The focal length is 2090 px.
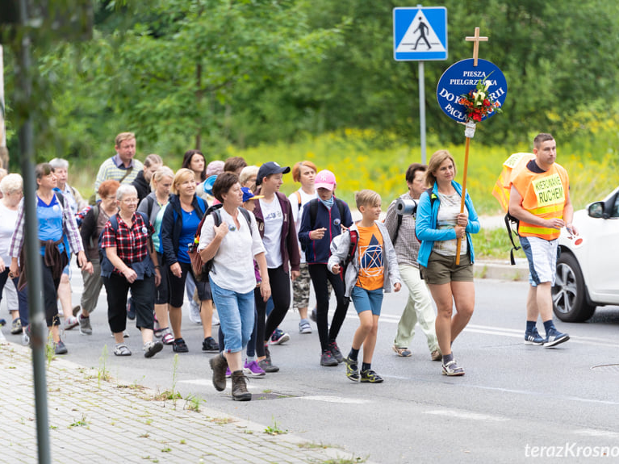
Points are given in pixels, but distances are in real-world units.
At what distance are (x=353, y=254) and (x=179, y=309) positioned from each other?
4105 mm

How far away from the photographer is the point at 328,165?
2461 inches

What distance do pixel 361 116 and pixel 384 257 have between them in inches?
1806

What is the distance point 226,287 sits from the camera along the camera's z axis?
15489 millimetres

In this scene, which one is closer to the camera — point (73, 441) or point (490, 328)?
point (73, 441)

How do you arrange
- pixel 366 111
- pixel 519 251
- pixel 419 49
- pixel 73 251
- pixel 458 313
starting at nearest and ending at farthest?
pixel 458 313, pixel 73 251, pixel 419 49, pixel 519 251, pixel 366 111

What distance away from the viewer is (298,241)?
18625 mm

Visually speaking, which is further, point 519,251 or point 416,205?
point 519,251

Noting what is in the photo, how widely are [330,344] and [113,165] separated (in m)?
7.44

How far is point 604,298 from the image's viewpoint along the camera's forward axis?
20985 millimetres

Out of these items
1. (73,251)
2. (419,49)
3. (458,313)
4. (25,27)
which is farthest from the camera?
(419,49)

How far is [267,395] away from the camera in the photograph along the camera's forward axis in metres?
15.8

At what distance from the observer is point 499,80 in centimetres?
1870

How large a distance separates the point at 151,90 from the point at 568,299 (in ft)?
67.3

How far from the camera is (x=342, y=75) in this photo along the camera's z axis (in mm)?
61287

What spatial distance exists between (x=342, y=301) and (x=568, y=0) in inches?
1570

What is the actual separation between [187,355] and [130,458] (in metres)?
8.38

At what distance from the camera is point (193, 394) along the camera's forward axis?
16.0 meters

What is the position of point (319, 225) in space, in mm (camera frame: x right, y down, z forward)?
(87, -58, 18751)

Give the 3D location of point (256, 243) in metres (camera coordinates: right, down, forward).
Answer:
(-0.41, 0.09, 16.22)

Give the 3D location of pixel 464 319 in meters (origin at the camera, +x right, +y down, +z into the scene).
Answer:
(1.28, 0.73, 17.23)

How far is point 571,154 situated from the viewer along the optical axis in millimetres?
55695

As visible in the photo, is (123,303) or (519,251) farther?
(519,251)
